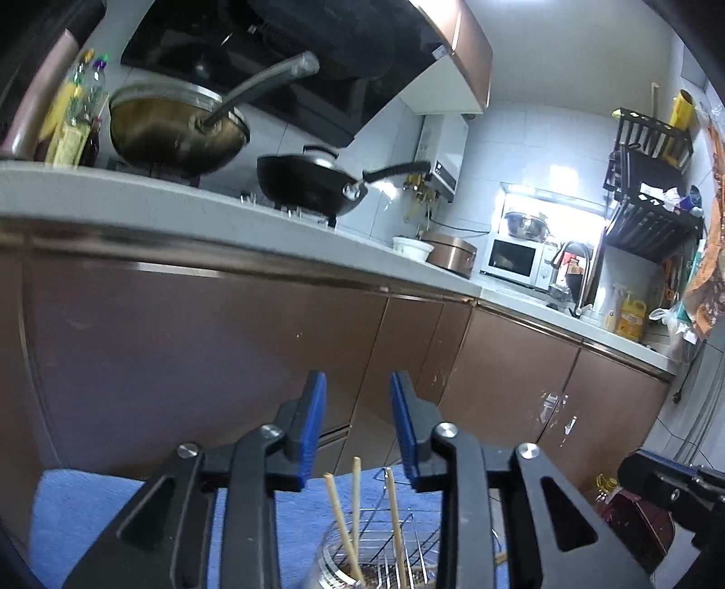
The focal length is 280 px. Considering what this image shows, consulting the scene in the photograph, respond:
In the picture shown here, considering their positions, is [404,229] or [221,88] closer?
[221,88]

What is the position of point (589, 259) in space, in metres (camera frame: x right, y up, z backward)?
(1.104, 0.217, -0.978)

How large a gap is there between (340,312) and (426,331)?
0.357 metres

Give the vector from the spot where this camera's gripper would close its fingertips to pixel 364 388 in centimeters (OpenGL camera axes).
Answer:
(1.1, -14.2, -44.2)

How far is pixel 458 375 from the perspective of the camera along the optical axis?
3.340 ft

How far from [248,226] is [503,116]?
1946mm

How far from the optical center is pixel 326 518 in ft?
0.901

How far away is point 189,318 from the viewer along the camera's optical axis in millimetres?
259

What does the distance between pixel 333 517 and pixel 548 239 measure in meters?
1.616

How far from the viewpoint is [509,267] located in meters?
1.368

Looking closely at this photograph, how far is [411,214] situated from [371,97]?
78.1cm

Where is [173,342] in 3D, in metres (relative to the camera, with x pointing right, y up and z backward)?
(-0.201, -0.041, -0.251)

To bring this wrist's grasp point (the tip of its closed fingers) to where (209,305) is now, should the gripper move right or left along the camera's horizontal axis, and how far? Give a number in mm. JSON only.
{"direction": "left", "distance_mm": 164}

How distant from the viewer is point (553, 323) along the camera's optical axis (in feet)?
2.608

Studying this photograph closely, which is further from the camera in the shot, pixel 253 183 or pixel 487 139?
pixel 487 139

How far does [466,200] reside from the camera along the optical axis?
155.0cm

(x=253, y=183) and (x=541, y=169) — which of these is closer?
(x=253, y=183)

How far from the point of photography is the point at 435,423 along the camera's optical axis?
0.269 feet

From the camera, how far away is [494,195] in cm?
145.0

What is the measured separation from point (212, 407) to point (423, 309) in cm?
51.4

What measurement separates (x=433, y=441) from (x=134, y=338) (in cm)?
28.8

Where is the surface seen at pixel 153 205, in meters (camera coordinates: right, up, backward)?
(-0.188, 0.091, -0.192)

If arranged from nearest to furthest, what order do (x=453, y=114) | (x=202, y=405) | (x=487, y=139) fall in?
(x=202, y=405) → (x=453, y=114) → (x=487, y=139)

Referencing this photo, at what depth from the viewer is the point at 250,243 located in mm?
285

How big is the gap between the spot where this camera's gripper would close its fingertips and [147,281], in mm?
229

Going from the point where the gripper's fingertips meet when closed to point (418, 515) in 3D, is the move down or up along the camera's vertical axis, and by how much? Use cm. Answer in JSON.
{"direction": "down", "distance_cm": 26.8}

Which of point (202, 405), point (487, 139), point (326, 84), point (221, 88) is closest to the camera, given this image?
point (202, 405)
